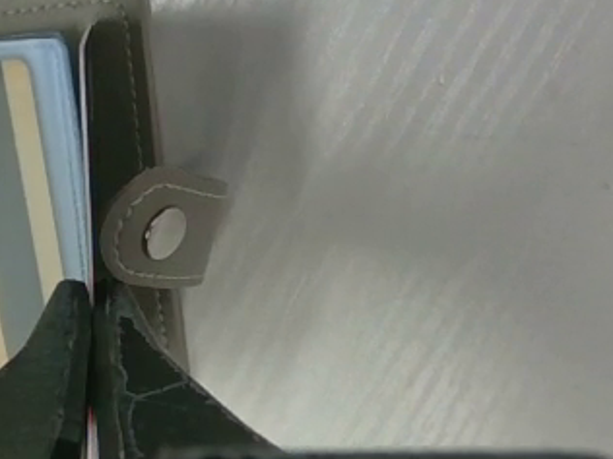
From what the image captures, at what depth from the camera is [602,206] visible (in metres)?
0.161

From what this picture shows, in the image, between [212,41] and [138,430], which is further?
[212,41]

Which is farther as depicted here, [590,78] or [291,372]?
[291,372]

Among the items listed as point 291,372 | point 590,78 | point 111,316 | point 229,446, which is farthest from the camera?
point 291,372

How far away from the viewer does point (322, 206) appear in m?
0.173

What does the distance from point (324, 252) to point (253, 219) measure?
0.052ft

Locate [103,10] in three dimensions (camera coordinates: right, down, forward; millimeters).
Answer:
(-41, -45, 167)

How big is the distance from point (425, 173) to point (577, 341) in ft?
0.135

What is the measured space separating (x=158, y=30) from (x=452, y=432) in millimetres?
101

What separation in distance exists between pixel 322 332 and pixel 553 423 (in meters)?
0.046

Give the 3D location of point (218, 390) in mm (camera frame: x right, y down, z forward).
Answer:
(-20, 37, 193)

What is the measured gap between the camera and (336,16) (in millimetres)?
160

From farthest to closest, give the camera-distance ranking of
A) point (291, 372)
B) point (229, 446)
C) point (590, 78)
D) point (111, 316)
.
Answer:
point (291, 372) > point (590, 78) > point (111, 316) > point (229, 446)

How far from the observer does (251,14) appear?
0.163m

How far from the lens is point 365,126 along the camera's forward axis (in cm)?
16.6

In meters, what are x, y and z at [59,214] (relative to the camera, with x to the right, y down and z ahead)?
(-0.052, -0.003, 0.172)

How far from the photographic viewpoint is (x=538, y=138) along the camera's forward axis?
0.160 metres

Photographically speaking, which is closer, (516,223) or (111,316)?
(111,316)

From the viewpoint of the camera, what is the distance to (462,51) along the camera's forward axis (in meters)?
0.157

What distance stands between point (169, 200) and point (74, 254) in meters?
0.025

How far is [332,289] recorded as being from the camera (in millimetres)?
178

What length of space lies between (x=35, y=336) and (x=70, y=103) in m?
0.071

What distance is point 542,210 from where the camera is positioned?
16.4 cm
